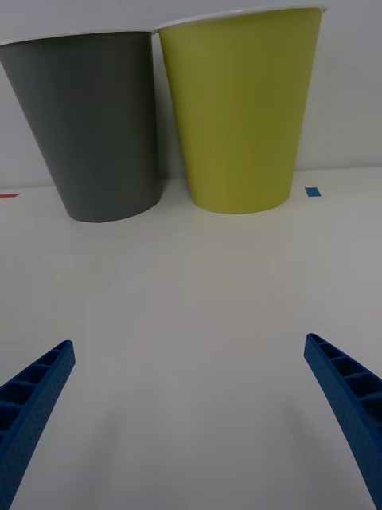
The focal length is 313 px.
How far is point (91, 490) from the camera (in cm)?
17.2
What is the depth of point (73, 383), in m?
0.232
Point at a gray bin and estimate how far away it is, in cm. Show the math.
Location: (98, 128)
Opposite edges: (75, 35), (89, 221)
Size in pixels = sqrt((89 - 75)**2 + (221 - 35)**2) = 187 px
Real size ~ 23.0 cm
Depth = focal length * real size / size in pixels = 313 * 23.0 / 187 = 38.5 cm
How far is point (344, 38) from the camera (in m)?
0.457
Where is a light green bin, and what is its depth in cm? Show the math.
Location: (240, 111)
Opposite edges: (240, 13), (274, 207)
Size in pixels = sqrt((274 - 240)**2 + (207 - 13)**2) = 197 px
Real size ~ 23.2 cm
Depth = focal length * real size / size in pixels = 313 * 23.2 / 197 = 36.9 cm
